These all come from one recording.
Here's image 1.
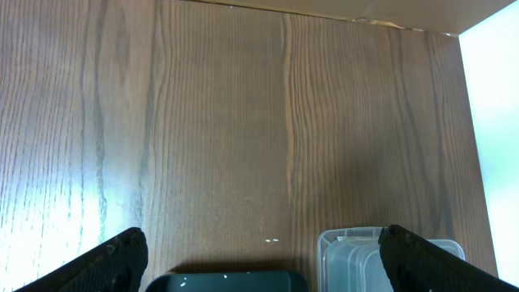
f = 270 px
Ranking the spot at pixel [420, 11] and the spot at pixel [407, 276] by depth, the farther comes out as the spot at pixel [420, 11].
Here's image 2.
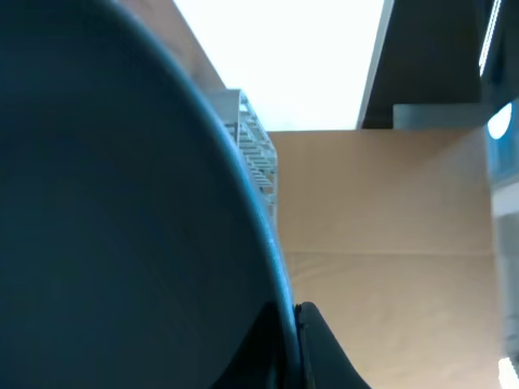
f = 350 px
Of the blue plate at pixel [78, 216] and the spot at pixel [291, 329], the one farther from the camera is the blue plate at pixel [78, 216].
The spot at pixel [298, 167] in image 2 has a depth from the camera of 119.3 centimeters.
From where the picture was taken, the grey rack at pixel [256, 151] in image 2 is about 88.6 centimeters away.
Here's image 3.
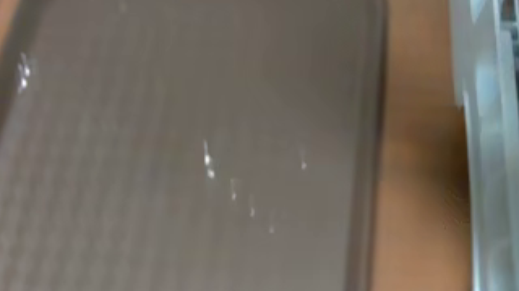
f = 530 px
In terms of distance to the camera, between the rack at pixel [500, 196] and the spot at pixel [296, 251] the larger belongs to the spot at pixel [296, 251].
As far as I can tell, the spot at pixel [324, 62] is 41.2 centimeters from the camera.
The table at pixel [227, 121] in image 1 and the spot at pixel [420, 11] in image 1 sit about 36.9 centimeters from each other.
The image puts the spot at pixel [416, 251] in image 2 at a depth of 106.9 centimeters.
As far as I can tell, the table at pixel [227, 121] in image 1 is 37.8 centimeters from the camera.
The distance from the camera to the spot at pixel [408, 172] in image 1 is 42.4 centimeters.
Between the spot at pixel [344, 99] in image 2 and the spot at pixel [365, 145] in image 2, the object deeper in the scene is the spot at pixel [365, 145] in image 2.
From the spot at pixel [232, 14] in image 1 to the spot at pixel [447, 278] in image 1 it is 42.9 centimeters.
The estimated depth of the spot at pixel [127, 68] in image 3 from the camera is 44.0 centimeters.
